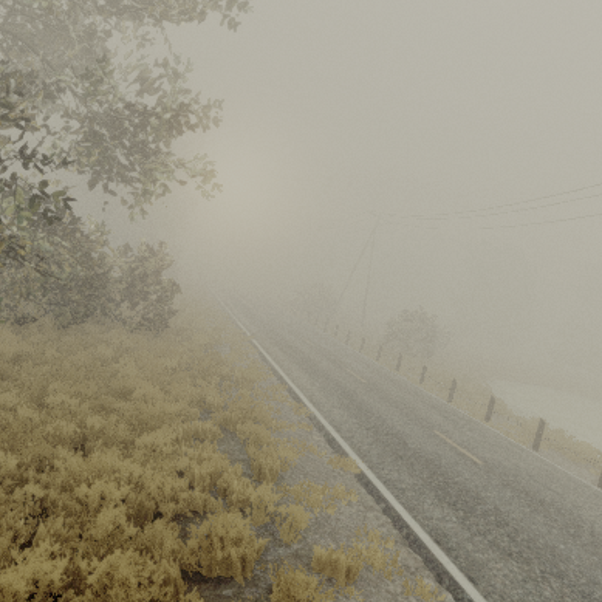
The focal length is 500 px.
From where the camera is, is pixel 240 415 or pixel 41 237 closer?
pixel 240 415

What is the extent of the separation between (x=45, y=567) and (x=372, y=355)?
27.3 metres

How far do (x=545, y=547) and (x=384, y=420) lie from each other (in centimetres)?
608

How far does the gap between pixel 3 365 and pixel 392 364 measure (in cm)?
2230

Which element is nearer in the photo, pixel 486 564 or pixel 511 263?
pixel 486 564

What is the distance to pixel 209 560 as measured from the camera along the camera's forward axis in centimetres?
582

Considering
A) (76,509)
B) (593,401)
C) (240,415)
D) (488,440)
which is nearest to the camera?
(76,509)

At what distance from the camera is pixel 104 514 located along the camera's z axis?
230 inches

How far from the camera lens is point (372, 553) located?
6958 millimetres

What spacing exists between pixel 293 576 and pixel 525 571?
4329mm

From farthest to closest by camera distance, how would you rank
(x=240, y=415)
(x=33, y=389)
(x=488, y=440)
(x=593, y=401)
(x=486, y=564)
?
(x=593, y=401) → (x=488, y=440) → (x=240, y=415) → (x=33, y=389) → (x=486, y=564)

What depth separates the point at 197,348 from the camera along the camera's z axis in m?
16.0

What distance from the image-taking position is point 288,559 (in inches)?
259

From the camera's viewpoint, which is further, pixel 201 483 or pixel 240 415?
pixel 240 415

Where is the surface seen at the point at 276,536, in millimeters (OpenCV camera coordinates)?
(-380, 3315, 7052)

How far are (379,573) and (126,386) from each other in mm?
6647

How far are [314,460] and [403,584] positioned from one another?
391 centimetres

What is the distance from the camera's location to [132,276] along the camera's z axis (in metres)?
18.2

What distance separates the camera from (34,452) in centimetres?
686

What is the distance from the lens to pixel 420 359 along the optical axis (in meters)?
33.5

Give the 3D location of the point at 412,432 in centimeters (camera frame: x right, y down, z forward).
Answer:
(296, 358, 1385)

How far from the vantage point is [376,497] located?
363 inches

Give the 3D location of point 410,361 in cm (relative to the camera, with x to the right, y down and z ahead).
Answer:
(631, 354, 2977)
